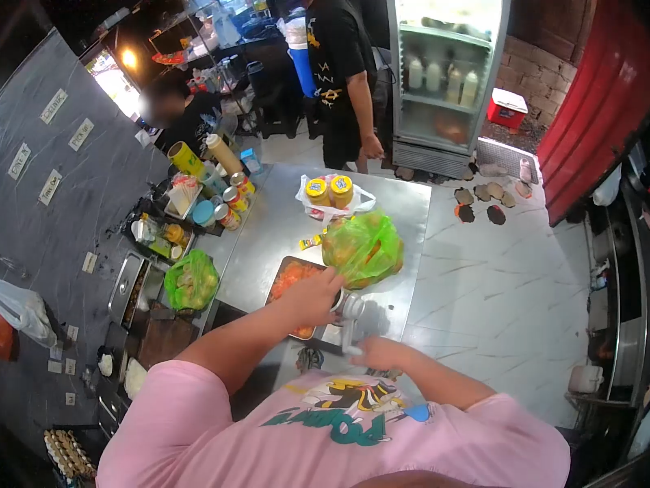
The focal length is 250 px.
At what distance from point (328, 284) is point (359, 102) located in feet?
2.271

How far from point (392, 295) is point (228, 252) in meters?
0.647

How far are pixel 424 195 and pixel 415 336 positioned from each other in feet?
2.986

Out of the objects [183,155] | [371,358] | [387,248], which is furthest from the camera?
[183,155]

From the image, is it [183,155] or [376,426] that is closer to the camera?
[376,426]

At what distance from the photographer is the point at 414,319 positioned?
140.5 cm

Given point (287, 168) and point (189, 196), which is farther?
point (287, 168)

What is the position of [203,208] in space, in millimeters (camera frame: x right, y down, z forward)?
(-509, -145, 947)

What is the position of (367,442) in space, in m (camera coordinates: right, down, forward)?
(0.046, 0.218, 0.207)

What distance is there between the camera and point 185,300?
2.745ft

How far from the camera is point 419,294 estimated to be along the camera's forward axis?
146.6cm

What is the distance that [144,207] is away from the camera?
88.2cm

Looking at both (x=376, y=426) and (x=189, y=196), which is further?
(x=189, y=196)

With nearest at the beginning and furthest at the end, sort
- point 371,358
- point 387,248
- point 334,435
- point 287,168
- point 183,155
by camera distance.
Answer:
point 334,435
point 371,358
point 387,248
point 183,155
point 287,168

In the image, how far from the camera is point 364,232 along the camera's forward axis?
0.774 meters

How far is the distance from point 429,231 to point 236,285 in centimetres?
130.4

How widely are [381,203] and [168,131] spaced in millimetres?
1542

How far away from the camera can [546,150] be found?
1313 millimetres

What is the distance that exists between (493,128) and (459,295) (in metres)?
1.838

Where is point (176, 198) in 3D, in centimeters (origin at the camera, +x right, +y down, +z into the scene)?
(-63.9, -19.4, 92.3)

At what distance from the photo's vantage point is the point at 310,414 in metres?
0.253

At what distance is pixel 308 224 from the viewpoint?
3.388 feet

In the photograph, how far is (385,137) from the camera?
1.621 m
